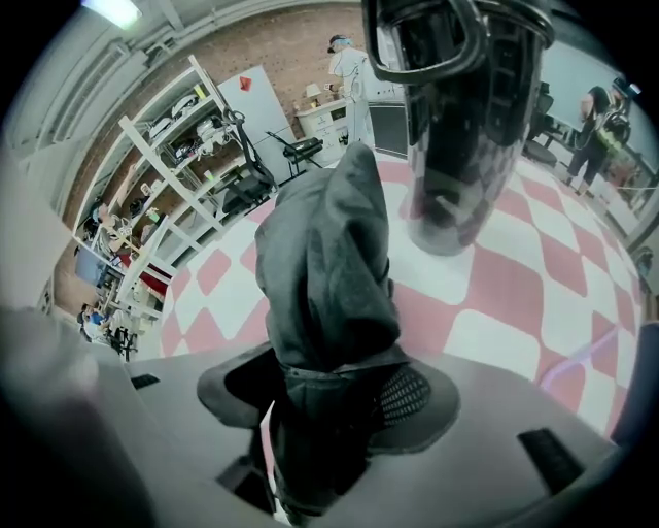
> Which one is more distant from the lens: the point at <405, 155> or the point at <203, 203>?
I think the point at <203, 203>.
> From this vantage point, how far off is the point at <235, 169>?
I'd say 5.0 feet.
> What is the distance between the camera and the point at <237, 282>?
Its depth is about 0.7 feet.
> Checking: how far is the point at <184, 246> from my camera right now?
Roughly 6.4 feet.
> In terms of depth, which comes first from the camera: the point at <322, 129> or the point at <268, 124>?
It's the point at <268, 124>.
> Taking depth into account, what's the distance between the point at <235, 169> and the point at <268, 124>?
I get 2.2 feet.
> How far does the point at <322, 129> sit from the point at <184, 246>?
Straight line: 9.0 feet.
